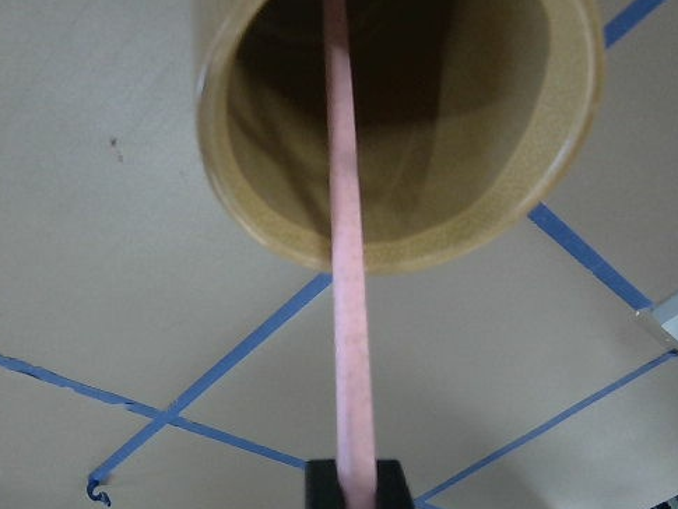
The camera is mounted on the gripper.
dist the surface at 653,204 to the surface at 25,330? Tell me briefly.

13.0 inches

Looking at this photo, would you say the surface at 496,92 is nearer to the camera than the surface at 25,330?

Yes.

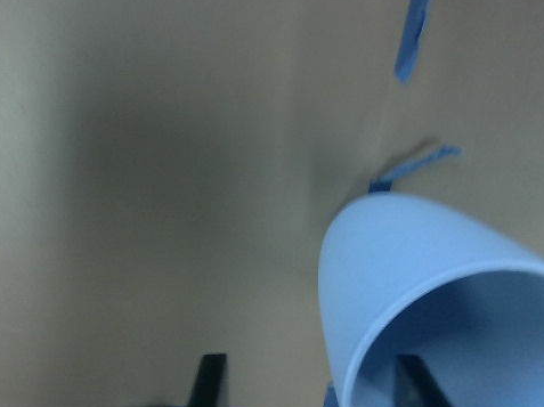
dist the surface at 509,82 to the surface at 521,221? Tell me briefly.

2.6 inches

Looking at this photo, would you say the surface at 127,211 is nearer to the camera than the surface at 395,314?

No.

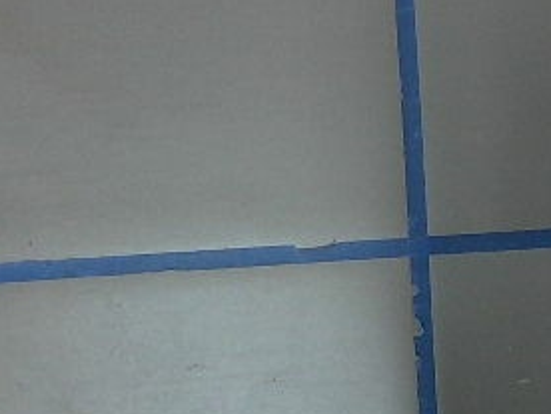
dist the surface at 358,119 to the surface at 10,109? Tell me briefly.

6.9 inches

